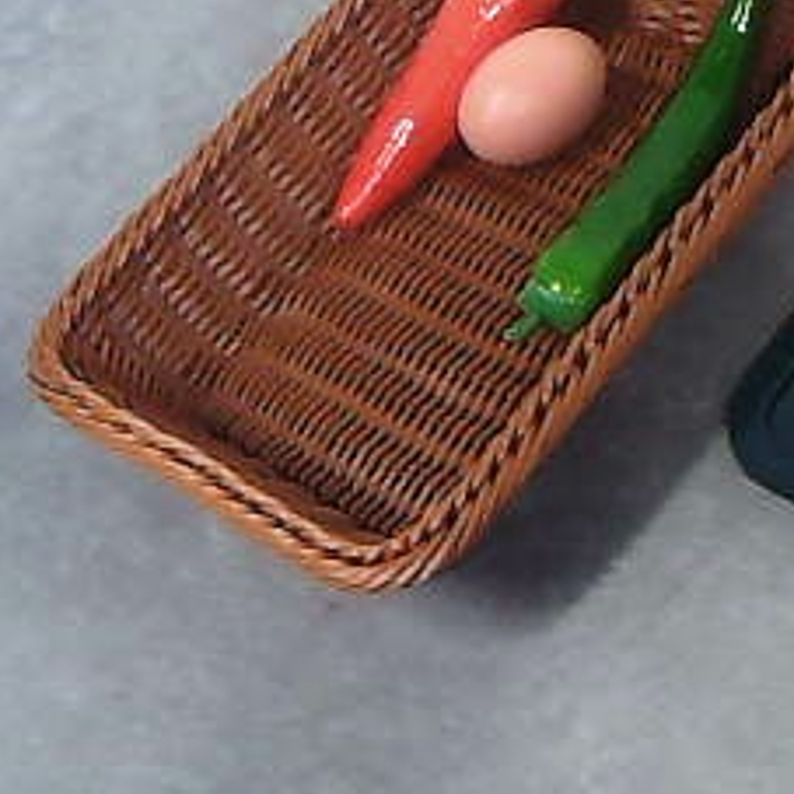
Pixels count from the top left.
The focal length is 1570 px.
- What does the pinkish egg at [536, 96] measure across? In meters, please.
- 0.051 m
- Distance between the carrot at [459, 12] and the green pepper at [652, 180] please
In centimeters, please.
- 10.4 cm
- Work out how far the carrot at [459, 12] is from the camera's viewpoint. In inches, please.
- 22.3 in
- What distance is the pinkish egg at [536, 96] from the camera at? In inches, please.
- 21.7 in
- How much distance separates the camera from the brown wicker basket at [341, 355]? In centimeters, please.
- 56.2 cm
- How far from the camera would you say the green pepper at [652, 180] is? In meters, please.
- 0.522 m
